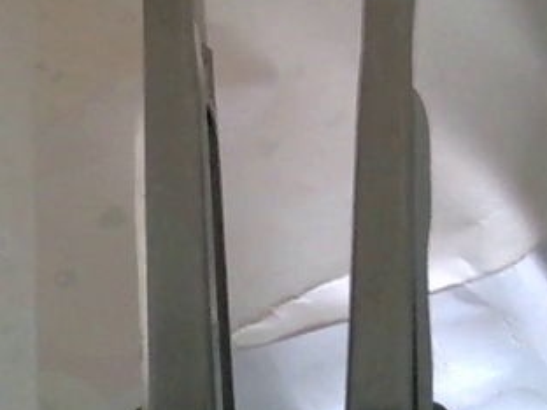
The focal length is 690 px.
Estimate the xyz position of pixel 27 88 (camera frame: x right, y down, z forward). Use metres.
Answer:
(-0.099, -0.047, 0.275)

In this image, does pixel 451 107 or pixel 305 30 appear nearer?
pixel 451 107

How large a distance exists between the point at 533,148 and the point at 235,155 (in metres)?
0.095

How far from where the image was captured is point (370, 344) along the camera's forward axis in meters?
0.083

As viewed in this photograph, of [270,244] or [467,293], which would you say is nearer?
[467,293]

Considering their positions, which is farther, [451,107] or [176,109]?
[451,107]

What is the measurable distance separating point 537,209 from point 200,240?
0.393 feet

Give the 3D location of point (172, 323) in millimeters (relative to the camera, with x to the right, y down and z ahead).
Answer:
(-12, 14, 83)

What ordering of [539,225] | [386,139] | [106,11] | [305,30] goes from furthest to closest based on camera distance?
1. [106,11]
2. [305,30]
3. [539,225]
4. [386,139]

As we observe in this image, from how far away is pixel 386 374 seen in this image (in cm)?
8.2

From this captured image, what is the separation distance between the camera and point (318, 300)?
0.714ft

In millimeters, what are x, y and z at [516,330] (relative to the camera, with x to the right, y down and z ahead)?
(65, 33, 182)

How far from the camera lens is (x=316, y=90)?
20.8cm

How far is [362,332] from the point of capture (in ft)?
0.275

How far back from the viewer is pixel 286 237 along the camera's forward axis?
221mm

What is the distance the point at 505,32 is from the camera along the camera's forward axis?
176 mm

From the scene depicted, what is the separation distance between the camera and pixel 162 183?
8.8 cm

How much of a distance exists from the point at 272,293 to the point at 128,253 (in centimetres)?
6.3

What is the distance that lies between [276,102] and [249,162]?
0.022 meters

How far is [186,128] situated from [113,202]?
0.578 feet

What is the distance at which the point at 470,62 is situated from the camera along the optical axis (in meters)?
0.182

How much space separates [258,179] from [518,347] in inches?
3.69

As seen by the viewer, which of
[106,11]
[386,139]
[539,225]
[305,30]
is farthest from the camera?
[106,11]
